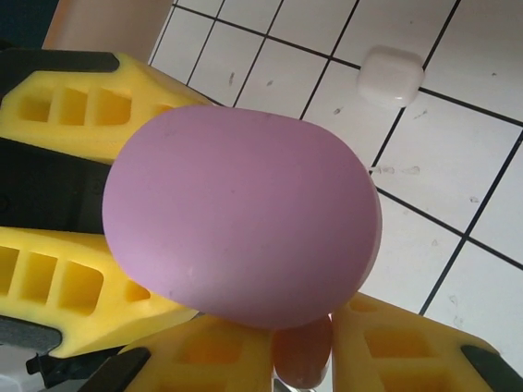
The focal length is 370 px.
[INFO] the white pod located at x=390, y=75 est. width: 2in.
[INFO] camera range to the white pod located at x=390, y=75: 13in.
